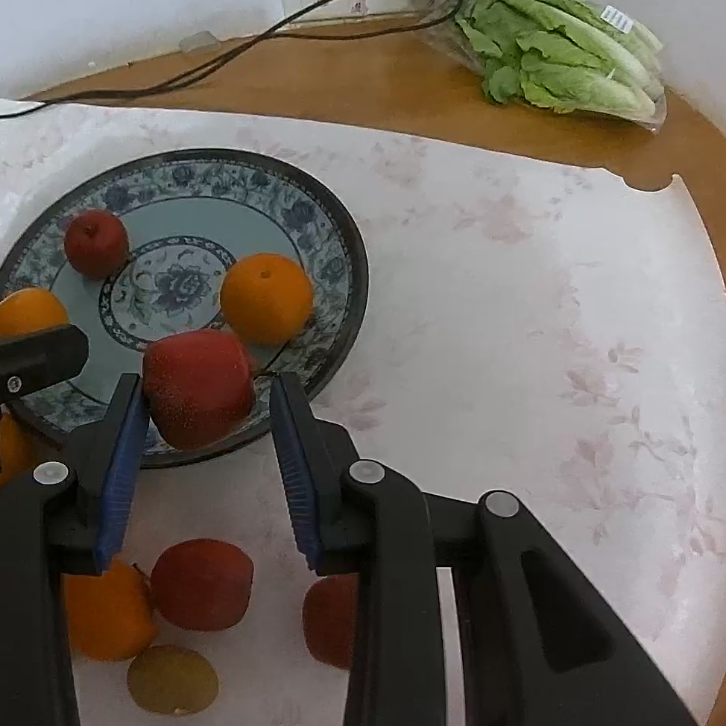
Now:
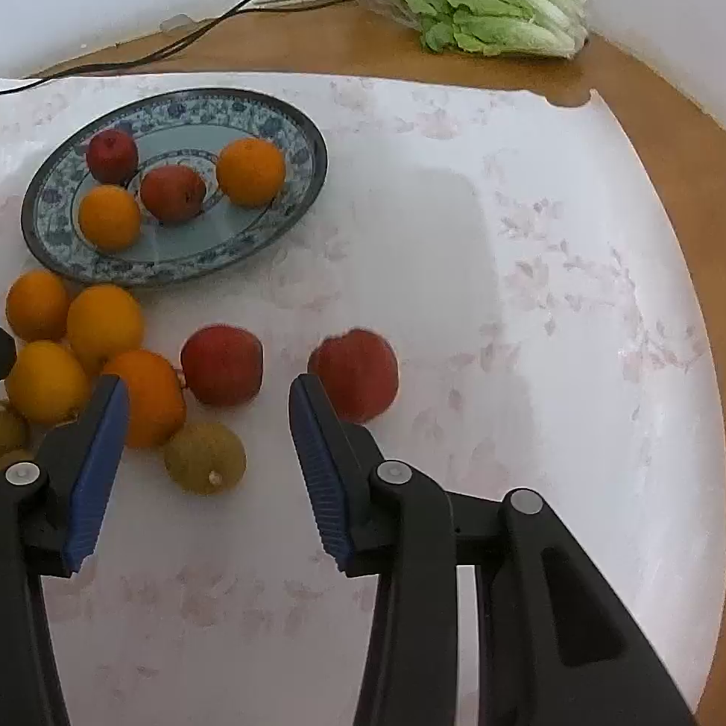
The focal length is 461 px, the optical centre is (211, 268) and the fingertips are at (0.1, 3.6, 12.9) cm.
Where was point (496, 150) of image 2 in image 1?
[571, 257]
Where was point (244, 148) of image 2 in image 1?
[257, 275]
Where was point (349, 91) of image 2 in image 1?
[398, 158]
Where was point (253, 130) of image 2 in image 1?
[276, 216]
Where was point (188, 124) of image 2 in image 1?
[196, 195]
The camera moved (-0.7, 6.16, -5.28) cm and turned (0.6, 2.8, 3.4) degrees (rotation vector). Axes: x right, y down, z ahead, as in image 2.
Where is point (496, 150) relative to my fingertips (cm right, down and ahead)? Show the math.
In image 1: (571, 257)
Lens distortion: too large to triangulate
Depth by eye ~ 24.1 cm
Right of the camera ~ 17.9 cm
Down from the camera ~ -7.4 cm
Offset = (right, down, depth) - fingertips = (17.9, -7.4, 24.1) - (0.1, 3.6, 12.9) = (17.8, -11.0, 11.2) cm
Between the fingers? no
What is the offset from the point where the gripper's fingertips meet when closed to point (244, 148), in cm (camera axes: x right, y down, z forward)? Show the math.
In image 1: (257, 275)
Lens distortion: small
Without the rotation = (257, 275) rotated by (-0.6, -2.8, -3.4) degrees = (235, 278)
Disparity in y = 278 - 148 = 130 px
Pixels from centre = 278 - 268 = 10 px
Depth = (focal length * move down - pixels from centre * move ahead) / disparity = (461 * 6.16 - 10 * (-5.28)) / 130 = (2839.76 - (-52.8)) / 130 = 2892.56 / 130 = 22.3 cm
Right of the camera = (x - centre x) * depth / focal length = (244 - 211) * 22.3 / 461 = 1.6 cm
Down from the camera = (y - centre y) * depth / focal length = (148 - 268) * 22.3 / 461 = -5.8 cm
Offset = (right, down, depth) - fingertips = (1.6, -5.8, 22.3) - (0.1, 3.6, 12.9) = (1.5, -9.4, 9.4) cm
Between the fingers? no
